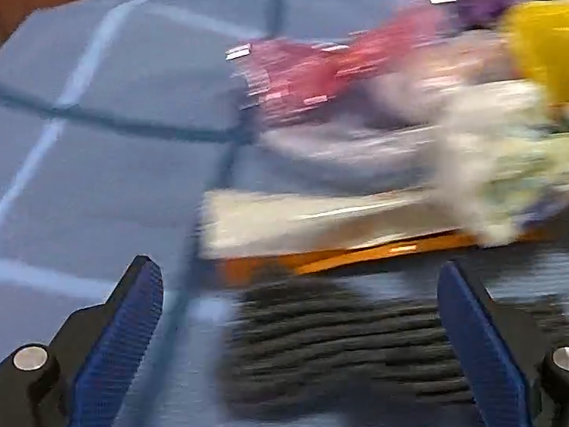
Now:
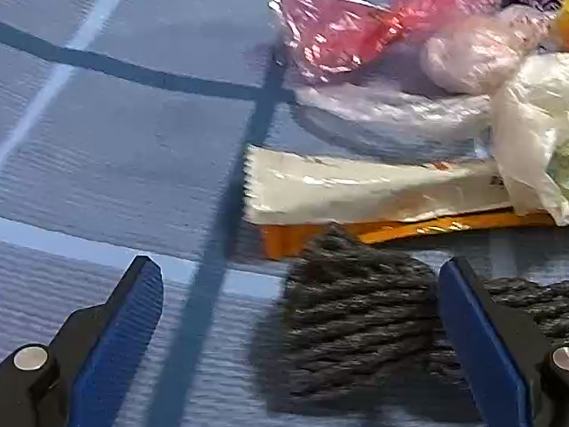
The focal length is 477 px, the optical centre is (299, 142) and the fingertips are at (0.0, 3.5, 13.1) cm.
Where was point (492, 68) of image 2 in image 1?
[441, 98]
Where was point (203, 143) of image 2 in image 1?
[177, 185]
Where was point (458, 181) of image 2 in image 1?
[403, 208]
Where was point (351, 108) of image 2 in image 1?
[309, 146]
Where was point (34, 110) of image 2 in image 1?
[31, 161]
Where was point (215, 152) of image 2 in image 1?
[188, 193]
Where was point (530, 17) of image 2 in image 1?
[483, 42]
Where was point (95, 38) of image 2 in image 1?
[82, 94]
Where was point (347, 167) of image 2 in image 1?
[294, 203]
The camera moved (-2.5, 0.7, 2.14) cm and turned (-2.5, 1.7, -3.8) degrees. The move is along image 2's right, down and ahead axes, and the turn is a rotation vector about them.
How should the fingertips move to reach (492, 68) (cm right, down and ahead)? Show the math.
In image 1: (441, 98)
Lens distortion: too large to triangulate
Depth by eye ≈ 20.9 cm
Right of the camera ≈ 9.0 cm
Down from the camera ≈ -3.5 cm
Offset = (right, down, depth) - fingertips = (9.0, -3.5, 20.9) - (0.0, 3.5, 13.1) = (9.0, -7.0, 7.8) cm
Between the fingers? no
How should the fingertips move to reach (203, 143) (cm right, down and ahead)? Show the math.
In image 1: (177, 185)
Lens distortion: small
With the camera's turn undone = (177, 185) rotated by (2.5, -1.7, 3.8) degrees = (160, 156)
Shift in x = 160 - 203 = -43 px
Pixels from centre = 160 - 299 = -139 px
Depth = (focal length * move right - pixels from centre * move ahead) / shift = (477 * (-2.5) - (-139) * 2.14) / (-43) = (-1192.5 - (-297.46)) / (-43) = -895.04 / (-43) = 20.8 cm
Right of the camera = (x - centre x) * depth / focal length = (203 - 299) * 20.8 / 477 = -4.2 cm
Down from the camera = (y - centre y) * depth / focal length = (143 - 142) * 20.8 / 477 = 0.0 cm
Offset = (right, down, depth) - fingertips = (-4.2, 0.0, 20.8) - (0.0, 3.5, 13.1) = (-4.2, -3.5, 7.7) cm
Between the fingers? no
